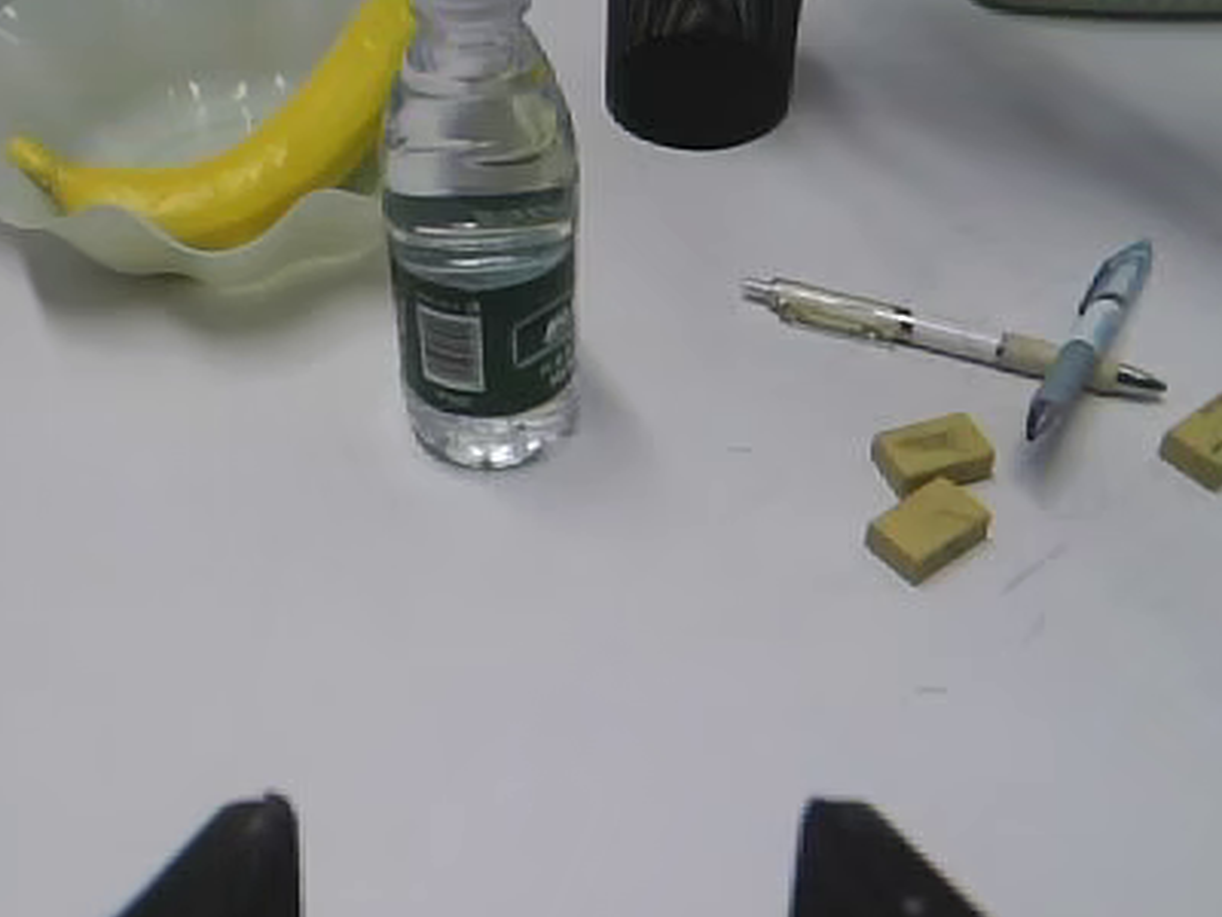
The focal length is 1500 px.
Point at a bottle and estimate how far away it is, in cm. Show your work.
Position in the image: (478, 123)
Endpoints: (386, 187), (575, 187)
Size in the image = 575 − 386 = 189 px
Actual size ≈ 5.4 cm
Depth = focal length × actual size / size in the image = 1500 × 5.4 / 189 = 42.9 cm
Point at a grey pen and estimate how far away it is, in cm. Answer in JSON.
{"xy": [863, 316], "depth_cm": 53.3}
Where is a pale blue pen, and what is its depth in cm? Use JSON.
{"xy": [1107, 301], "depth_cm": 52.4}
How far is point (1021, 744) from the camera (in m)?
0.415
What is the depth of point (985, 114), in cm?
62.6
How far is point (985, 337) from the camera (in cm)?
52.1
